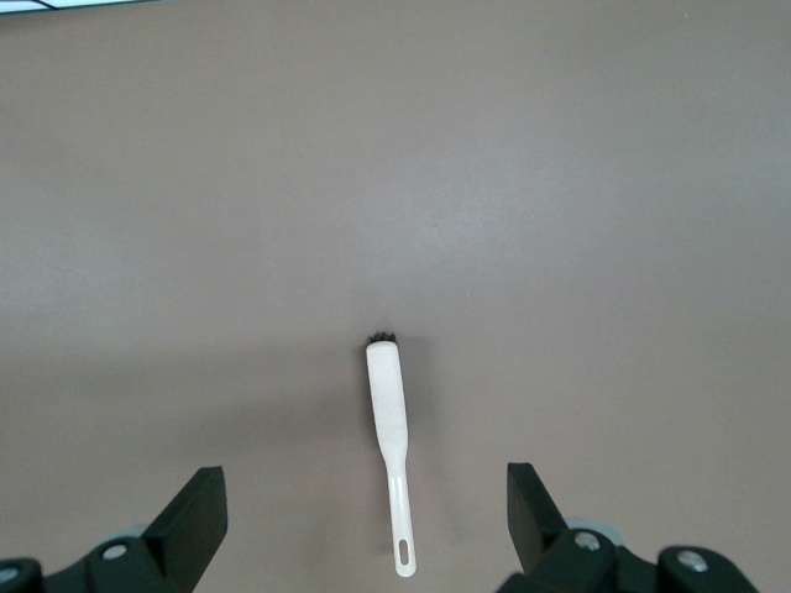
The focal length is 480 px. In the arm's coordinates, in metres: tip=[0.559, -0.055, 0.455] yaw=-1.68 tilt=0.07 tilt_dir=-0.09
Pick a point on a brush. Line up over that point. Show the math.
Brush: pixel (383, 358)
Where the gripper would land: (387, 328)
Gap right in the picture ~ -0.003 m
Gap up in the picture ~ -0.033 m
Picture right, in the arm's axes = (cos(yaw), sin(yaw)) = (cos(-1.68), sin(-1.68)) = (-0.109, -0.994)
Picture up, in the arm's axes = (-sin(yaw), cos(yaw)) = (0.994, -0.109)
Move = gap right * picture right + gap up * picture up = -0.003 * (-0.109, -0.994) + (-0.033) * (0.994, -0.109) = (-0.032, 0.007) m
New position = tip + move = (0.559, -0.055) + (-0.032, 0.007) = (0.527, -0.048) m
Distance to move = sqrt((-0.032)**2 + 0.007**2) = 0.033 m
Lined up already (within 0.02 m)? 0.033 >= 0.02, so no
